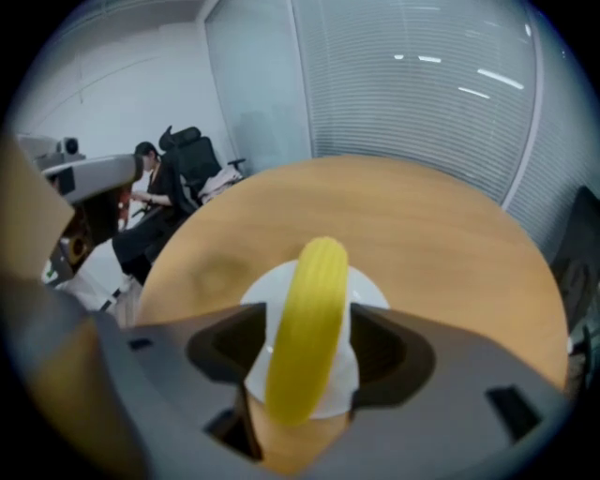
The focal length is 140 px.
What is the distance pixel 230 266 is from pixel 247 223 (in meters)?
0.103

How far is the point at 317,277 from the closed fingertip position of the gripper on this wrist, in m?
0.029

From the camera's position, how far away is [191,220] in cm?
30.5

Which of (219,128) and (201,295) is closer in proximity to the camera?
(201,295)

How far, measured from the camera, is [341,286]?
10.5cm

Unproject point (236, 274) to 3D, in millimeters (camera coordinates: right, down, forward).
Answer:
(-88, 51, 176)

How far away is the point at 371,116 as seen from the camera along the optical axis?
1.634 ft

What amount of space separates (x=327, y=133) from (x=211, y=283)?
0.875 m

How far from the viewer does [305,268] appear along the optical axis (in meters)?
0.112

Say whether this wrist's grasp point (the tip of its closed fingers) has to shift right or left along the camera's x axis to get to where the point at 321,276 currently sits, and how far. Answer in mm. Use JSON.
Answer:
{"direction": "right", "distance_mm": 21}

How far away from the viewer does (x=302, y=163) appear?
55.1cm

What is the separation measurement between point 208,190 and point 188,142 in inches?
23.27

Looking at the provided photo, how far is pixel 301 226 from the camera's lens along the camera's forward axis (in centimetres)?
23.7

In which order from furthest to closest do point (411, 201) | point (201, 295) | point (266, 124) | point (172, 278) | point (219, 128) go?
point (219, 128) → point (266, 124) → point (411, 201) → point (172, 278) → point (201, 295)

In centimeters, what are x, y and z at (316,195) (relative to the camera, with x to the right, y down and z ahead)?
(3.2, -9.4, 31.7)

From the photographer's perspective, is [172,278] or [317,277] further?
[172,278]

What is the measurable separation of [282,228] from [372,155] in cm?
67.3

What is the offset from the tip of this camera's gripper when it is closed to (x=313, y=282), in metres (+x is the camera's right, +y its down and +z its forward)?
(0.015, -0.019, -0.005)

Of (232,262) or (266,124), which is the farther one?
(266,124)

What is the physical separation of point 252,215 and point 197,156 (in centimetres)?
152.5

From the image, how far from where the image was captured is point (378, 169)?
1.411ft

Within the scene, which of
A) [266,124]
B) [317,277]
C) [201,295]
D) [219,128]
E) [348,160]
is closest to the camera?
[317,277]

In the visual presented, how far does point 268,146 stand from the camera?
3.406ft

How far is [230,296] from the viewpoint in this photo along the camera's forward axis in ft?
0.498

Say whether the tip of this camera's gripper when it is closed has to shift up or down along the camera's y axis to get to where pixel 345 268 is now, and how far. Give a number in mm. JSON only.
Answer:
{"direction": "up", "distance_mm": 25}

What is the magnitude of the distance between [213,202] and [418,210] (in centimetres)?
51.8

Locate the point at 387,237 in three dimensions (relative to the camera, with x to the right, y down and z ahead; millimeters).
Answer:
(129, 2, 196)
